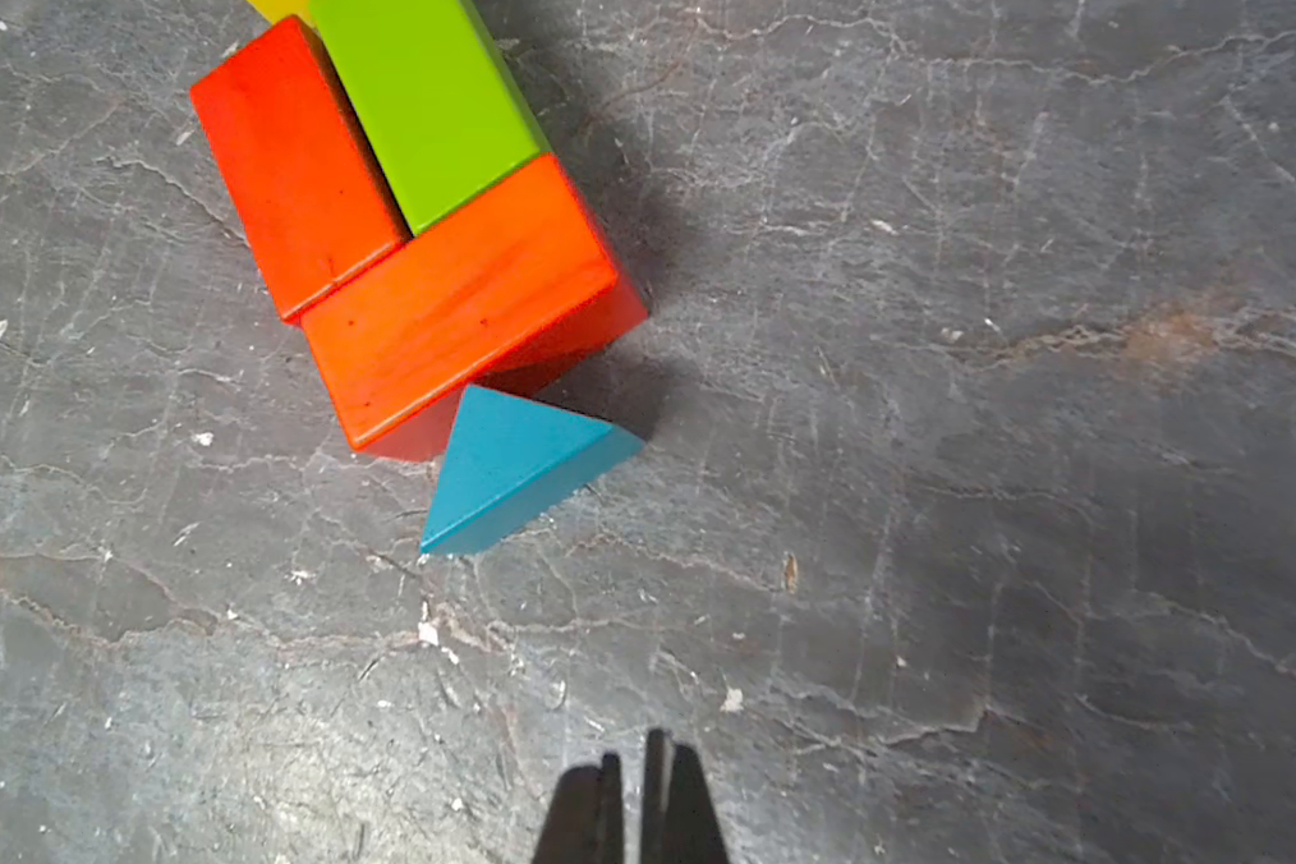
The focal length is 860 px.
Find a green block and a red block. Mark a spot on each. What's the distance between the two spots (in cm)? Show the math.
Green block: pixel (423, 70), depth: about 17.7 cm
Red block: pixel (312, 203), depth: about 17.6 cm
Gap across the image: about 3.4 cm
Depth gap = 17.7 - 17.6 = 0.1 cm
Distance = sqrt(gap across the image^2 + depth gap^2) = sqrt(3.4^2 + 0.1^2) = 3.4 cm
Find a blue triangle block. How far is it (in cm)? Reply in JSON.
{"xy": [525, 454], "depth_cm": 15.4}
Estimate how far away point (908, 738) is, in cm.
15.7
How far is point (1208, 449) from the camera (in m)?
0.156
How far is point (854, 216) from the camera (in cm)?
17.9
